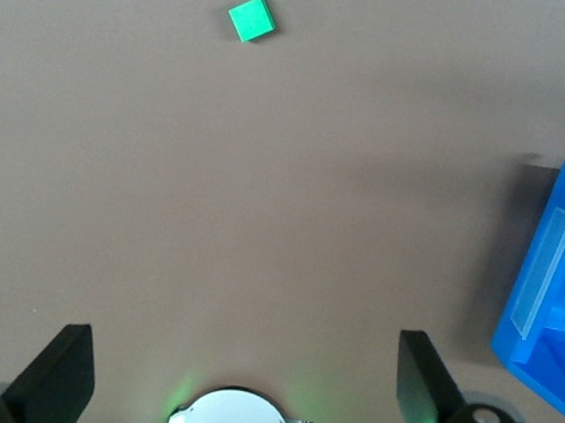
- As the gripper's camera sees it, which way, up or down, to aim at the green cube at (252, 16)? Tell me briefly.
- Needs to go up.
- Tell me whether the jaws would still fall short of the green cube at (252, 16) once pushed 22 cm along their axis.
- Yes.
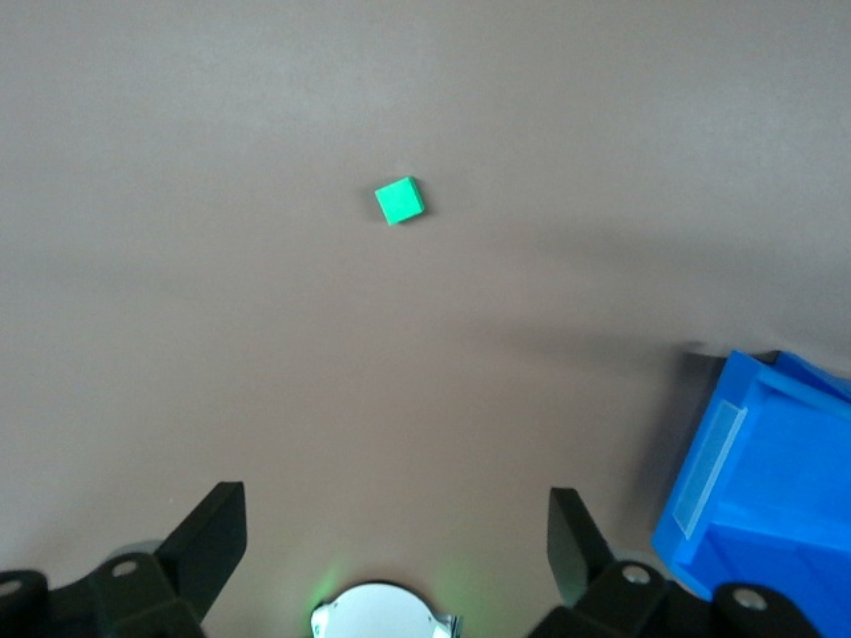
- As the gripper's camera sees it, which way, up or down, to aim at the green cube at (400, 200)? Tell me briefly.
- Needs to go up.
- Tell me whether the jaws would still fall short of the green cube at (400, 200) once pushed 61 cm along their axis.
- No.
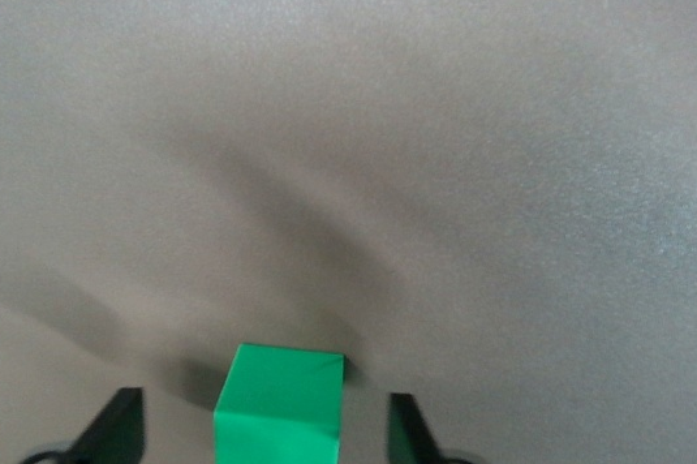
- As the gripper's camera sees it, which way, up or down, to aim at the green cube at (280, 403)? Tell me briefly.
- Needs to go up.
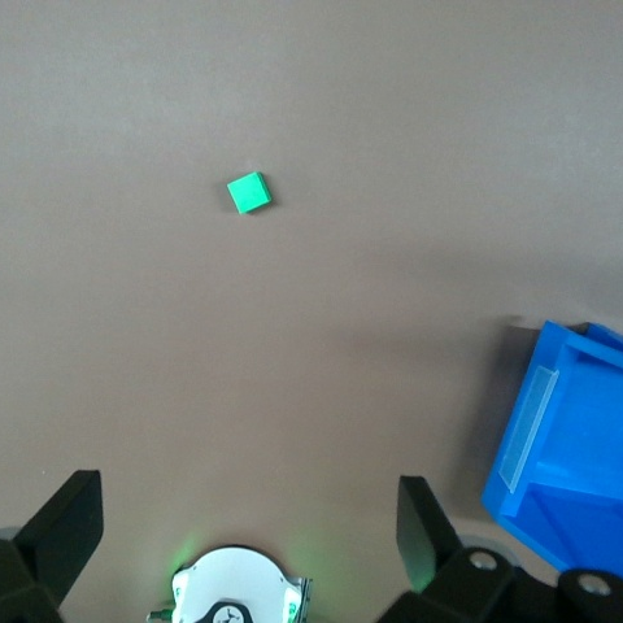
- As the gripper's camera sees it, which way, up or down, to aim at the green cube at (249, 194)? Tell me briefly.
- Needs to go up.
